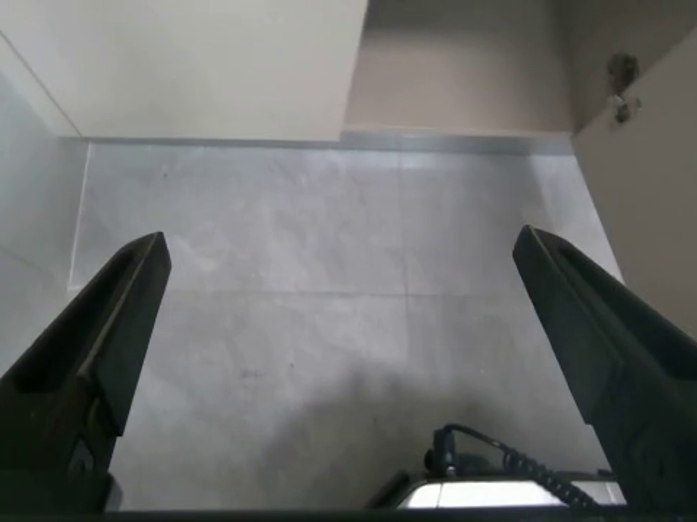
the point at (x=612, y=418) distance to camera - 94 mm
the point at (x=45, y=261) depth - 667 mm
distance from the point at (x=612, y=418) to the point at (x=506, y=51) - 807 mm
